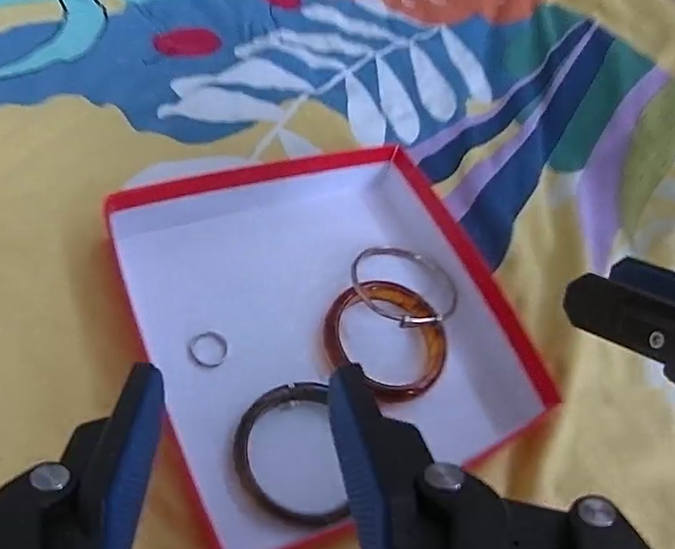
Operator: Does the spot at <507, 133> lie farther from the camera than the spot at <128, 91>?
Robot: yes
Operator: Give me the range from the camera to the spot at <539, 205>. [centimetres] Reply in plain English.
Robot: Roughly 40.4 cm from the viewpoint.
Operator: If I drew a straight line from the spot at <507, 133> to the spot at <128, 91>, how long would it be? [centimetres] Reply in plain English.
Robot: Looks like 32.7 cm.
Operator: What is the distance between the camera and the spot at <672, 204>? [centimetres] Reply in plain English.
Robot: 39.6 cm or so.
